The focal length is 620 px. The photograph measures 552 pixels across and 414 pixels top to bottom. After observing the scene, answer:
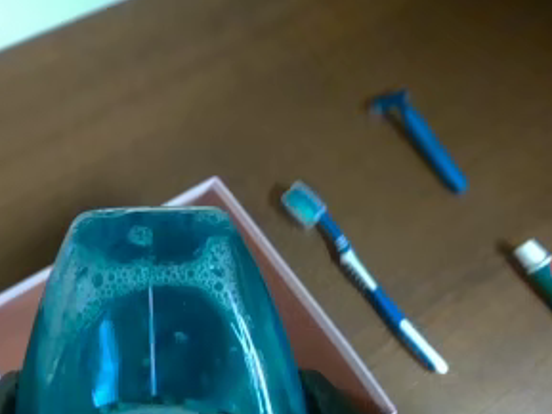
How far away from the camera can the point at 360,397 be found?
1.363 feet

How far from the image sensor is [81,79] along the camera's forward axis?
56.0cm

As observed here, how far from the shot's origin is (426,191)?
59.9cm

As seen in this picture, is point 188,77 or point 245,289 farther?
point 188,77

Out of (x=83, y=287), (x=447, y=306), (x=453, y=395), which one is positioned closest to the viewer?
(x=83, y=287)

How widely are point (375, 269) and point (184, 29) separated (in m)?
0.300

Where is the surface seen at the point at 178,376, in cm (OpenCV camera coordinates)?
(-1.2, 2.1, 7.7)

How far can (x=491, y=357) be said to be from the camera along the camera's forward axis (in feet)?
1.764

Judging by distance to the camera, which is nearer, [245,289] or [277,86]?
[245,289]

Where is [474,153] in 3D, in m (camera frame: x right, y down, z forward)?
(0.187, -0.052, 0.637)

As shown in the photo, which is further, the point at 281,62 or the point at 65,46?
the point at 281,62

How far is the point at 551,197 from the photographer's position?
0.634 metres

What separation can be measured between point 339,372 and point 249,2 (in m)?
0.407

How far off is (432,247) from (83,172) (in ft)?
1.020

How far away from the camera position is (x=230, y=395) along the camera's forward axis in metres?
0.078

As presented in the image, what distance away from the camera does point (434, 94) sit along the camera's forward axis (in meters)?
0.660

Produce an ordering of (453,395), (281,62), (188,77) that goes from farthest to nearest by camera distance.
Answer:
(281,62), (188,77), (453,395)

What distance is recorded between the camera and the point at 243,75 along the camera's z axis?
0.610 meters

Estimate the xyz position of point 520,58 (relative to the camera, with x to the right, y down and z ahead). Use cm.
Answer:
(26.0, -16.2, 71.8)

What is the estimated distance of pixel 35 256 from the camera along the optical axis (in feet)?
1.542

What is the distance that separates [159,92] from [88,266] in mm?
508

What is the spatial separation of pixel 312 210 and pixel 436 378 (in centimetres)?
16.3
